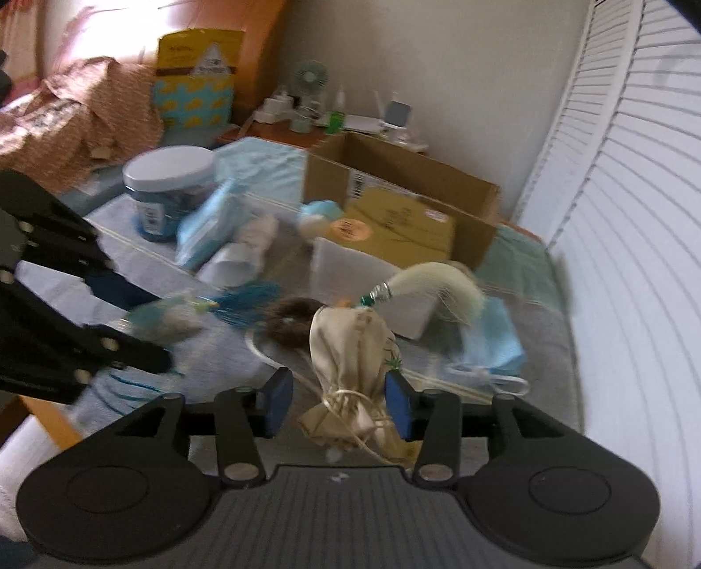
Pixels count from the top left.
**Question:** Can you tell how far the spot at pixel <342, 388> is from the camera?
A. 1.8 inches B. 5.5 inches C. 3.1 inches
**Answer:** B

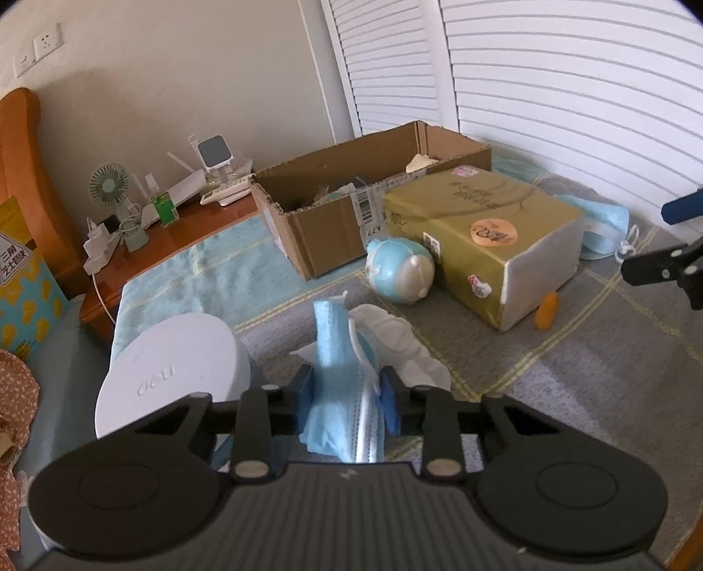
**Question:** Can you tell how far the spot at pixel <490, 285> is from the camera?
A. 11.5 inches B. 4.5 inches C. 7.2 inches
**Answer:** C

